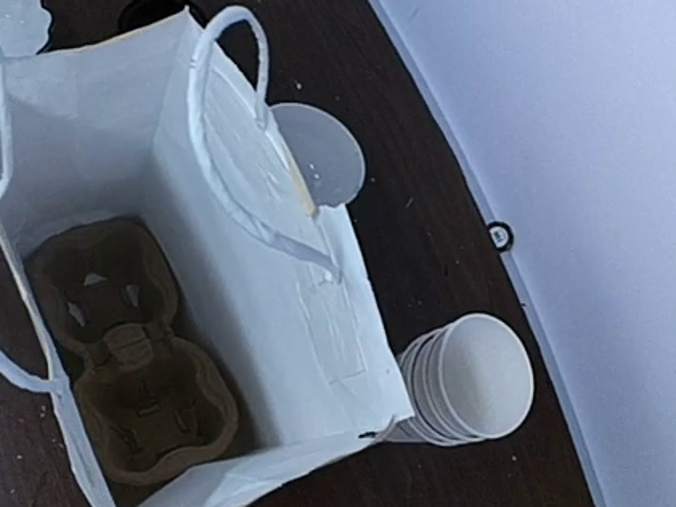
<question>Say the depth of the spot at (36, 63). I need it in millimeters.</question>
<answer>197 mm or so.</answer>
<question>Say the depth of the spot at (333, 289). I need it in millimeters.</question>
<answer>229 mm or so.</answer>
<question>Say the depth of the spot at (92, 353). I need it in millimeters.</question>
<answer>366 mm or so.</answer>
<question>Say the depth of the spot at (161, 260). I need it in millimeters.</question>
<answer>412 mm or so.</answer>
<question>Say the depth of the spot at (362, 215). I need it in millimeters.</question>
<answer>570 mm or so.</answer>
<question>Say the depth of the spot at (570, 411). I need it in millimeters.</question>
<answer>605 mm or so.</answer>
